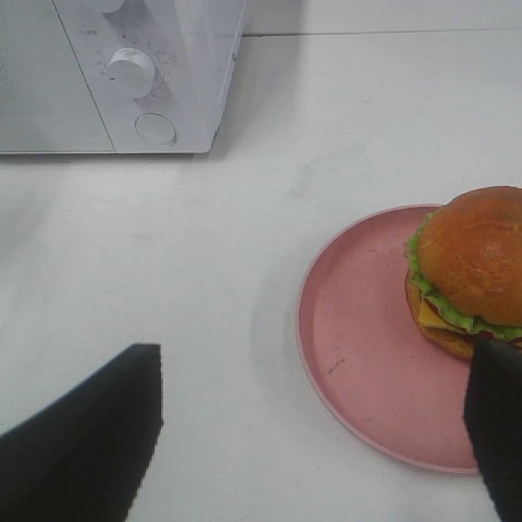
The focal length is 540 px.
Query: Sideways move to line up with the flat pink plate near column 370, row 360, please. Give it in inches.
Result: right 1.7 inches
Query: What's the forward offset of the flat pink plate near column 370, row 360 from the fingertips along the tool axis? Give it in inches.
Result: 8.9 inches
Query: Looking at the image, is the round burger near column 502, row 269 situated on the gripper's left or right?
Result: right
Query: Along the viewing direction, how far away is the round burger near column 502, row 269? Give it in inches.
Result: 12.7 inches
